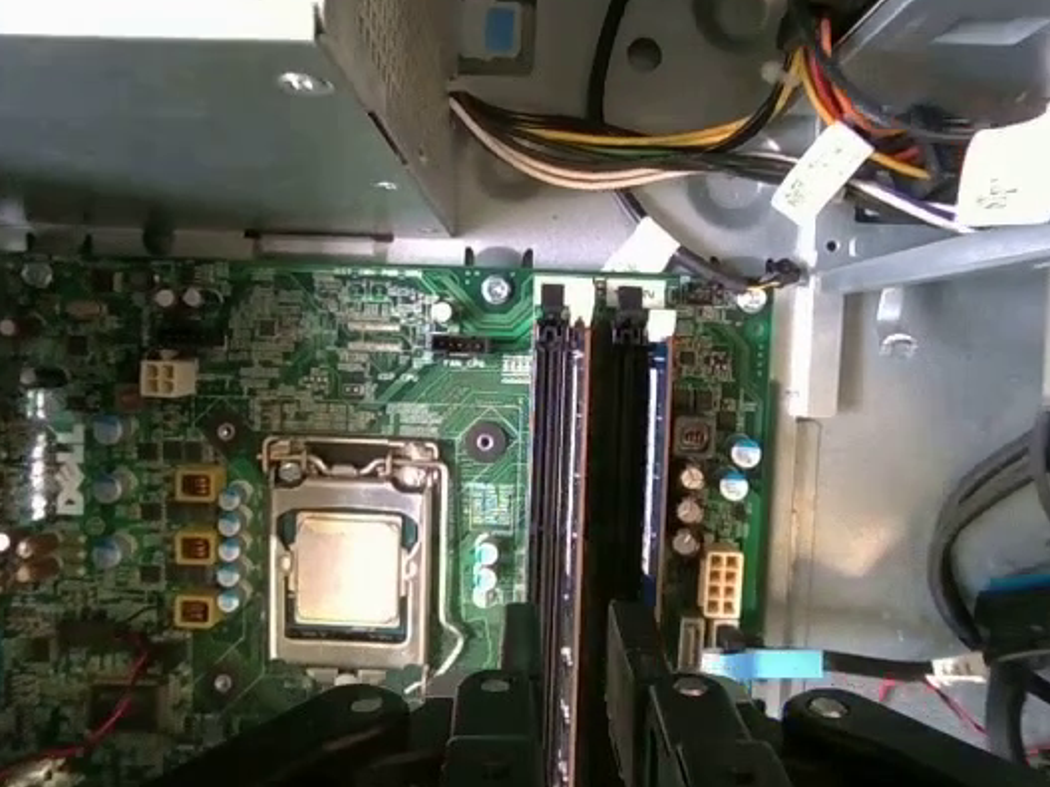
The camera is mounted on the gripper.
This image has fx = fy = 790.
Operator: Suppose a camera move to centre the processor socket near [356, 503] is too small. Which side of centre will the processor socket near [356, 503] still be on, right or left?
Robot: left
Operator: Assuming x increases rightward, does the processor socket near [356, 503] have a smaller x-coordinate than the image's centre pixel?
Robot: yes
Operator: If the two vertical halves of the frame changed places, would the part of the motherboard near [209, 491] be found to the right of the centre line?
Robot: yes
